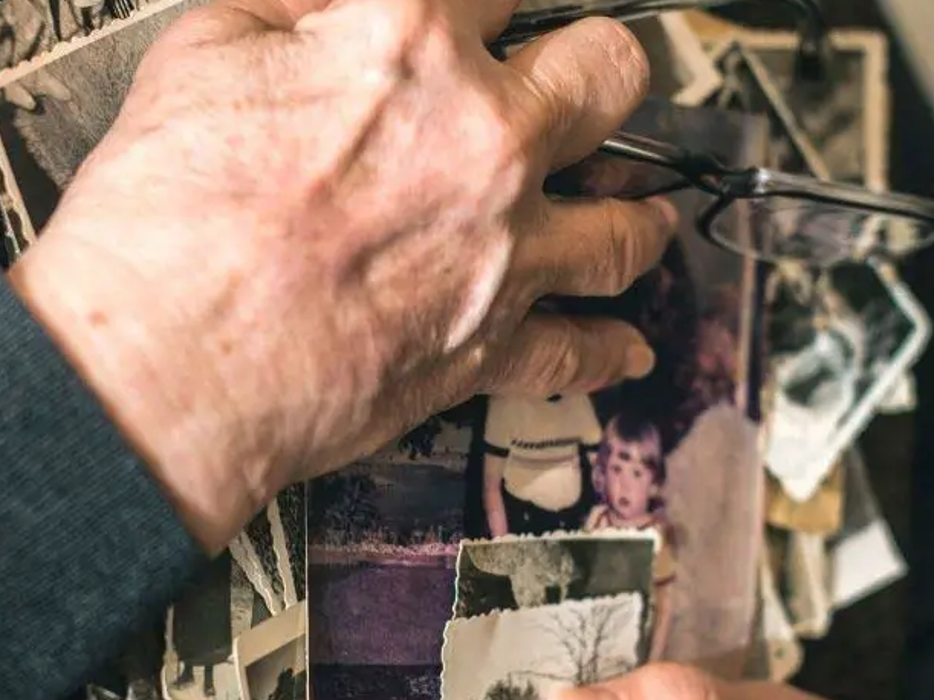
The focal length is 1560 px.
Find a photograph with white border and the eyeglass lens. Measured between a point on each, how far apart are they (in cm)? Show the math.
Photograph with white border: at (839, 372), depth ≈ 33.4 cm
Eyeglass lens: at (815, 230), depth ≈ 31.2 cm
Offset in the image plane ≈ 3.0 cm
Depth offset = 33.4 - 31.2 = 2.2 cm
Straight-line distance = √(offset in the image plane² + depth offset²) = √(3.0² + 2.2²) = 3.7 cm
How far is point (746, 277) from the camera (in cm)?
31.5
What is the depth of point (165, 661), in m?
0.247
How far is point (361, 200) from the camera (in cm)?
22.5
